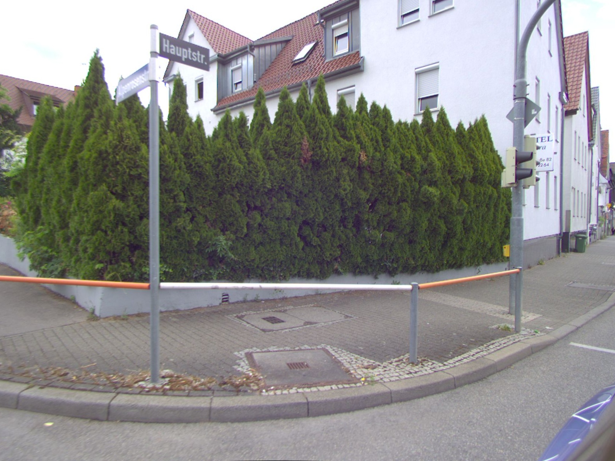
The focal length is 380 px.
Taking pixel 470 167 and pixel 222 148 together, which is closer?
pixel 222 148

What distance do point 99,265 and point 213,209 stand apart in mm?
1734

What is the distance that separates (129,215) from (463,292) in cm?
669

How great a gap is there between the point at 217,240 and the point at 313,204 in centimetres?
186

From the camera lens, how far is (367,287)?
7.95m

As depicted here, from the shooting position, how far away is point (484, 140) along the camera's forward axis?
9.73 meters

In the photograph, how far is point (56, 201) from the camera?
5.48m

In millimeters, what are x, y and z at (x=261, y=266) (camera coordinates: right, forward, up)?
(-778, 6360, -587)

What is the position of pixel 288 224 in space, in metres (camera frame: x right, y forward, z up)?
(-0.32, 6.54, 0.10)

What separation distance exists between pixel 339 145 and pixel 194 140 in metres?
2.63

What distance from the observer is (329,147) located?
6.71 meters

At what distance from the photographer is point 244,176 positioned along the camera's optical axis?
19.3 feet

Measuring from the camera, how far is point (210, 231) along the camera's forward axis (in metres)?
5.70

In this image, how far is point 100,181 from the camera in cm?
493

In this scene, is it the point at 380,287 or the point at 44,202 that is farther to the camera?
the point at 380,287

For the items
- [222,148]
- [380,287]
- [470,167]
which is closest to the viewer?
[222,148]

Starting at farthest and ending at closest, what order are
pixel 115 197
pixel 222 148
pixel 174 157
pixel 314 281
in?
1. pixel 314 281
2. pixel 222 148
3. pixel 174 157
4. pixel 115 197

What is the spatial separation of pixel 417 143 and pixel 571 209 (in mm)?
17031

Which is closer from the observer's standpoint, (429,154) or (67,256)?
(67,256)

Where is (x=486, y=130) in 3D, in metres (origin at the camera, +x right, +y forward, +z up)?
(4.48, 9.97, 2.43)

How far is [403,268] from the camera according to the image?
8552mm

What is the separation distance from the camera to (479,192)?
939 cm

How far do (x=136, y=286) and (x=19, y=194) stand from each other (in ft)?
12.5
